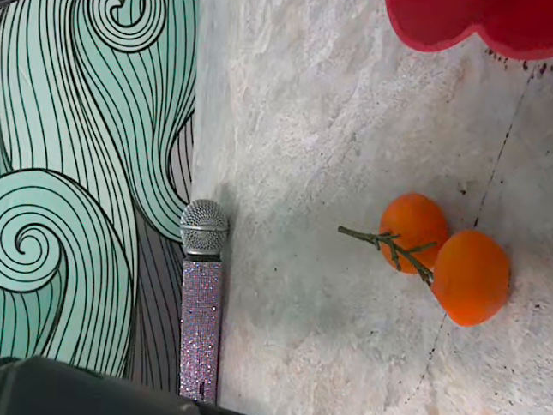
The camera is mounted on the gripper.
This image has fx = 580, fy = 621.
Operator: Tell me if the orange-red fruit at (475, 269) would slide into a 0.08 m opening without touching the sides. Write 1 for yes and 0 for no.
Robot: 1
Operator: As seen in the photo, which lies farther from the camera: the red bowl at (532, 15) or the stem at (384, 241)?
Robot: stem
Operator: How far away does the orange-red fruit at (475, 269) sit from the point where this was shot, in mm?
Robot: 275
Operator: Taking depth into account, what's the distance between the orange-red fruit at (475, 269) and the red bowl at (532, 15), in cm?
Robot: 10.6
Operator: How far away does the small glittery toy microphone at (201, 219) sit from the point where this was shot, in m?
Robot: 0.584
